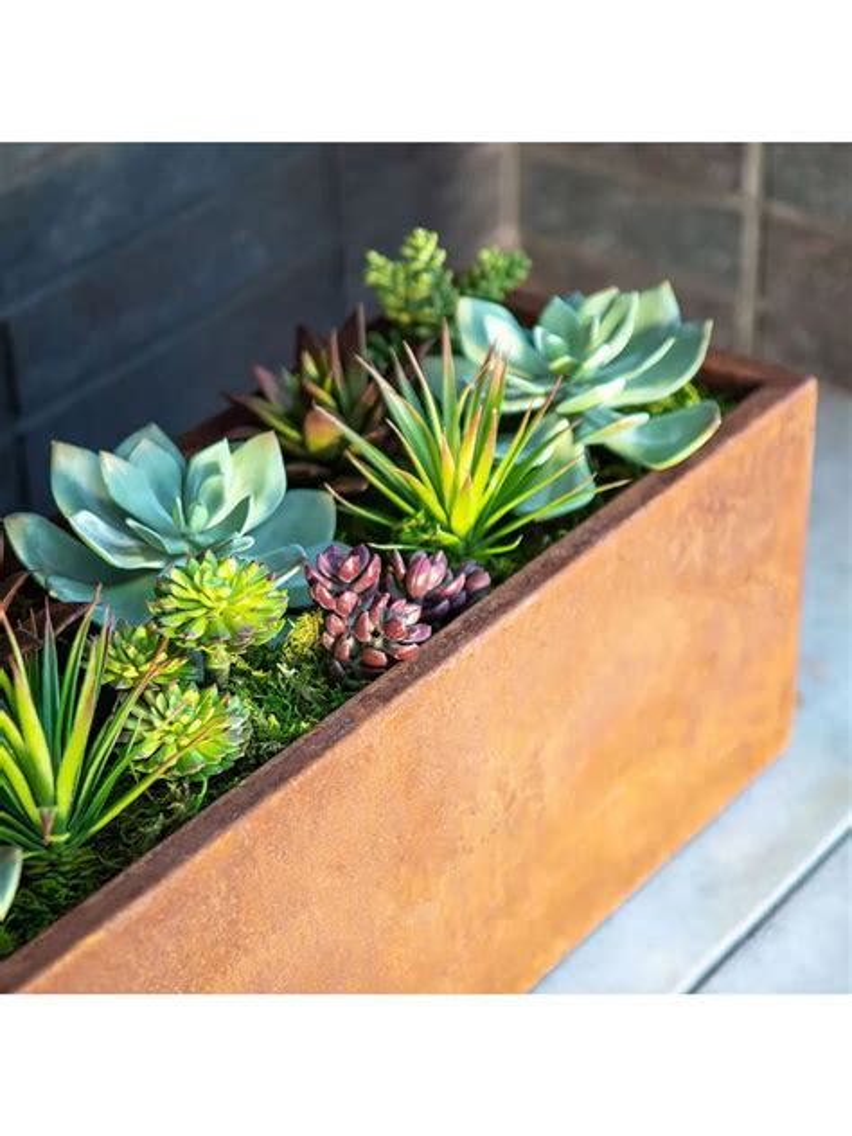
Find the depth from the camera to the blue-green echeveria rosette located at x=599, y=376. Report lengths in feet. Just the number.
7
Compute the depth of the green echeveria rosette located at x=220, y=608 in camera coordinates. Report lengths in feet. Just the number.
6
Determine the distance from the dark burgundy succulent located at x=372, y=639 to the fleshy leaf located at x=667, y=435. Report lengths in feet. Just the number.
1
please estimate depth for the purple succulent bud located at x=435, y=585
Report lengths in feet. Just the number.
6
